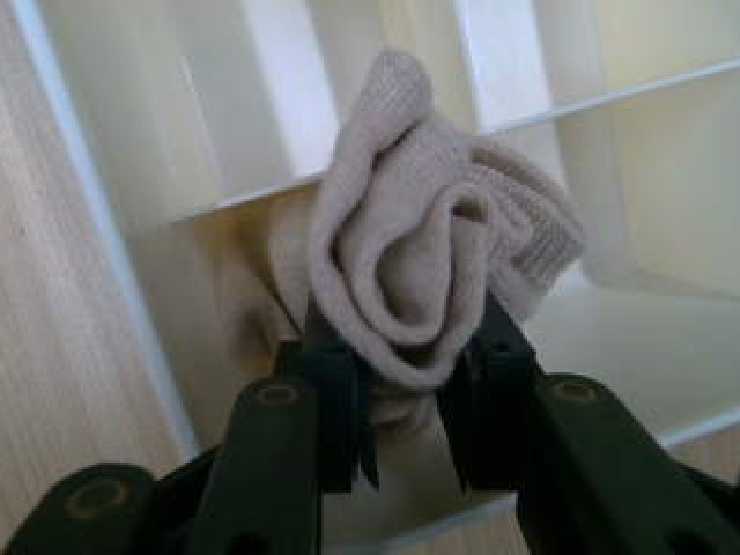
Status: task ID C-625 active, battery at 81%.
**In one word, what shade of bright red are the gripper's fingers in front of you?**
Black

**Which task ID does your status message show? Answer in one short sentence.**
The task ID is C-625.

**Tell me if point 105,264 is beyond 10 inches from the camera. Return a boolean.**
False

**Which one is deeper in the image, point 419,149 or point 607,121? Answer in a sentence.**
I'd go with point 607,121.

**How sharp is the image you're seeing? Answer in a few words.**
Somewhat soft and slightly blurry.

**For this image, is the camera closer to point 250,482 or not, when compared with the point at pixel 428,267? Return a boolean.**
True

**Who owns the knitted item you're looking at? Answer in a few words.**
Can't tell from the photo.

